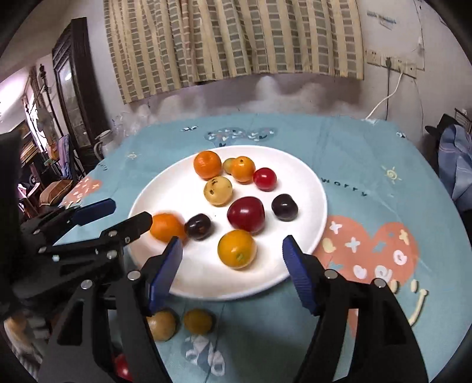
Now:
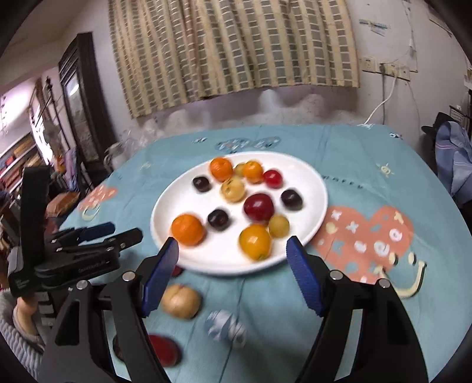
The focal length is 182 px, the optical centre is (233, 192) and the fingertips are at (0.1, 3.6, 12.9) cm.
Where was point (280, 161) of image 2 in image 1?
[274, 158]
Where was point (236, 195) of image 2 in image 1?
[220, 198]
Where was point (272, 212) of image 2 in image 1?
[261, 221]
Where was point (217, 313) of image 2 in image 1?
[194, 338]
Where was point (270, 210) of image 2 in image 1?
[259, 218]
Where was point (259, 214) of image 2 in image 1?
[246, 222]
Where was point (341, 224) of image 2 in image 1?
[340, 241]
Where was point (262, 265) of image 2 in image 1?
[249, 292]
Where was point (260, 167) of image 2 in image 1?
[251, 165]
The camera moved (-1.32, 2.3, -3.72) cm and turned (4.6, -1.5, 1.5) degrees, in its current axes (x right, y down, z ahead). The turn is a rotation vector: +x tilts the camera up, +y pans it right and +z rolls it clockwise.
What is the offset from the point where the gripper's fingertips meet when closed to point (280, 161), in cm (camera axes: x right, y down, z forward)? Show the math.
Match in image 1: (274, 158)
Lens distortion: small
Corrected for the turn = (274, 158) rotated by (-4.6, 1.5, -1.5) degrees = (278, 172)
Parallax in y = 172 - 161 = 11 px
Pixels from centre = 172 - 192 = -20 px
Depth = (focal length × move down - pixels from centre × move ahead) / parallax = (182 × 2.3 - (-20) × (-3.72)) / 11 = (418.6 - 74.4) / 11 = 344.2 / 11 = 31.3 cm
Right of the camera ≈ 8.3 cm
Down from the camera ≈ -5.5 cm
Offset = (right, down, depth) - fingertips = (8.3, -5.5, 31.3) - (0.1, 3.6, 12.9) = (8.2, -9.1, 18.4) cm
Is that point where the fingertips would close? no
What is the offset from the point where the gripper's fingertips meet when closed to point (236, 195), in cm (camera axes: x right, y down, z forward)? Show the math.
Match in image 1: (220, 198)
Lens distortion: small
Corrected for the turn = (220, 198) rotated by (-4.6, 1.5, -1.5) degrees = (225, 213)
Parallax in y = 213 - 195 = 18 px
Pixels from centre = 213 - 192 = 21 px
Depth = (focal length × move down - pixels from centre × move ahead) / parallax = (182 × 2.3 - 21 × (-3.72)) / 18 = (418.6 - (-78.12)) / 18 = 496.72 / 18 = 27.6 cm
Right of the camera = (x - centre x) × depth / focal length = (236 - 233) × 27.6 / 182 = 0.5 cm
Down from the camera = (y - centre y) × depth / focal length = (195 - 192) × 27.6 / 182 = 0.5 cm
Offset = (right, down, depth) - fingertips = (0.5, 0.5, 27.6) - (0.1, 3.6, 12.9) = (0.4, -3.1, 14.7) cm
Is that point where the fingertips would close? no
